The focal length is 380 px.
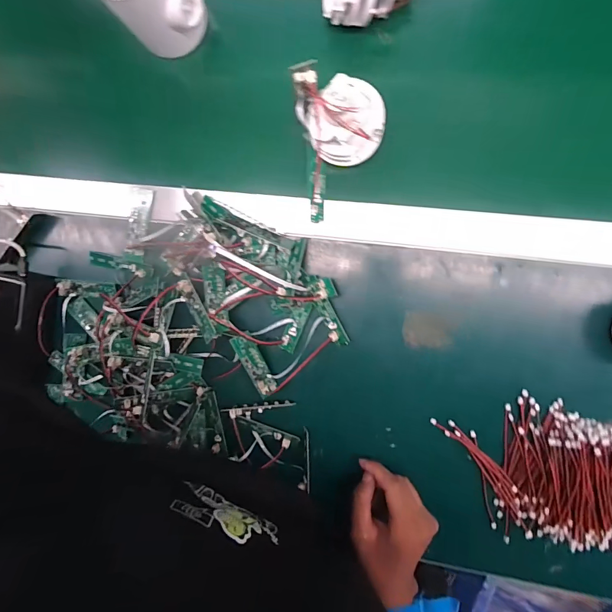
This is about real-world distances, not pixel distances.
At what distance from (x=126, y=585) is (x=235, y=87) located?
59.0 cm

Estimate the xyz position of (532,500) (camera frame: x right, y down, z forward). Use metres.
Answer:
(0.232, 0.199, 0.384)

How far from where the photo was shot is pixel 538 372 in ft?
1.253

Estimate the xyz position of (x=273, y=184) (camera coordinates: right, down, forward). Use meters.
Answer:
(-0.050, -0.186, 0.577)

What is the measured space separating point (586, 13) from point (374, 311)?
19.06 inches

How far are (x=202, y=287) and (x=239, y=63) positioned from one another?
292 millimetres

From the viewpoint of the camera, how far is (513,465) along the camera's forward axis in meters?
0.391

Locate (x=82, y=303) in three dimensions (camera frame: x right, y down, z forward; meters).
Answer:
(-0.270, -0.003, 0.455)

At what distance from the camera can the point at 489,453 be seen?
394 millimetres

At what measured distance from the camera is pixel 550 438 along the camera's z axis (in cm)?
37.6

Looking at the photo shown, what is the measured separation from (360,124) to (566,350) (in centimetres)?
29.9

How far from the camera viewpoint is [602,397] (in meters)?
0.377

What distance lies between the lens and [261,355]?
0.412 meters

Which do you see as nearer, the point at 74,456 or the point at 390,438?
the point at 74,456

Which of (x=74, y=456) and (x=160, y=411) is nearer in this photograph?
(x=74, y=456)

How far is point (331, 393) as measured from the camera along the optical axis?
421 millimetres

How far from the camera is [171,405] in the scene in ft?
1.468

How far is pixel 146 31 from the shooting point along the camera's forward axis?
0.365 metres

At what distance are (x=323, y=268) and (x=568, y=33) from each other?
0.471 metres

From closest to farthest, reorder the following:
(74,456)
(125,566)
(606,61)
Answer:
(74,456) < (125,566) < (606,61)

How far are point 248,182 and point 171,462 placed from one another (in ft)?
1.313

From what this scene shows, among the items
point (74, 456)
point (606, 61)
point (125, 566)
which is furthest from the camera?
point (606, 61)

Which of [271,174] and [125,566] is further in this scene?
[271,174]
